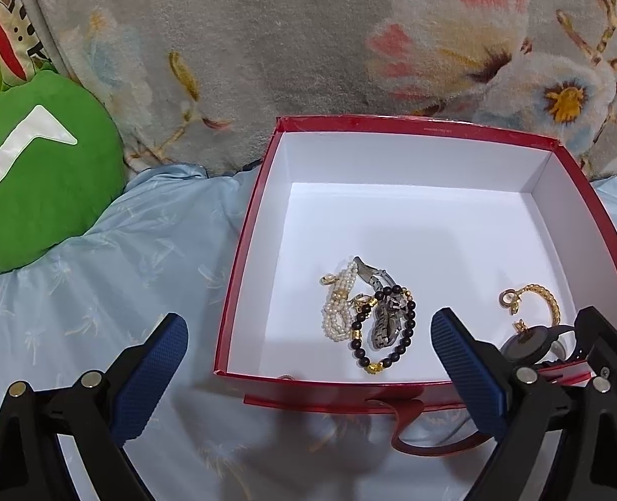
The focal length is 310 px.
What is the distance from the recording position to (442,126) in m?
0.270

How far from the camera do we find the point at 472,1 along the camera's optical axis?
0.189 metres

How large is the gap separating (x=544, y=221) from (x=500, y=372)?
0.333 meters

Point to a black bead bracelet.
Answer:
(387, 357)

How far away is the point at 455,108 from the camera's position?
0.307 metres

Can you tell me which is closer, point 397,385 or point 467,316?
point 397,385

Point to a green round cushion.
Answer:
[24,172]

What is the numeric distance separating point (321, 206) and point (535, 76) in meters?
0.304

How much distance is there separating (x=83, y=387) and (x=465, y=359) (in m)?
0.111

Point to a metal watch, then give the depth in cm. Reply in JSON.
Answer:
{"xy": [385, 324], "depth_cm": 23.9}

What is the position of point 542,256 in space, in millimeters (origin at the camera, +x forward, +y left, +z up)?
(271, -260, -13)

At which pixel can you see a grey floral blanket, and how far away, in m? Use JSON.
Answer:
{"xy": [307, 9], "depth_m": 0.233}

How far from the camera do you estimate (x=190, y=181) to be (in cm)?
40.0

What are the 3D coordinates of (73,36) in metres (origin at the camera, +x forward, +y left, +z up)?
(0.254, 0.332, 0.289)

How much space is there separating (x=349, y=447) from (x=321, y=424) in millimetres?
29

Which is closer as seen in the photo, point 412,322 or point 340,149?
point 412,322

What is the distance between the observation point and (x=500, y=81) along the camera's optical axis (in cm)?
26.0

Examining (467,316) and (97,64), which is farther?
(97,64)

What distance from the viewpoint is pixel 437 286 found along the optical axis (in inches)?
10.49

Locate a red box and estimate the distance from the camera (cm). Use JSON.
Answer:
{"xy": [252, 204], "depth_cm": 22.0}

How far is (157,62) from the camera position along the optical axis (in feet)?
0.953

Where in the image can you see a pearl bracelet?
(340,307)

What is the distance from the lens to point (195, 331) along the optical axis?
0.263 m
